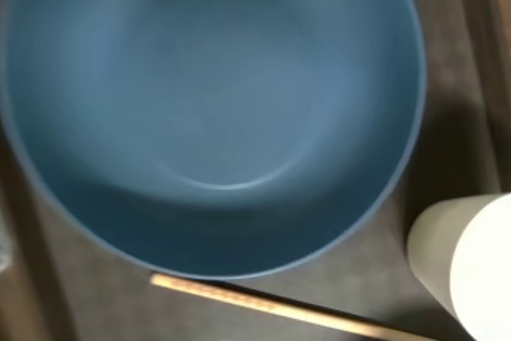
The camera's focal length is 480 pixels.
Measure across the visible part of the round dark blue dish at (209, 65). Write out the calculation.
Actual size ≈ 20.0 cm
Edge pixels: (2, 111), (421, 111)
Size in the image = 421 - 2 = 419 px
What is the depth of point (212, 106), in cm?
27.5
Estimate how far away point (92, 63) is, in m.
0.255
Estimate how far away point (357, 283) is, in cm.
29.9
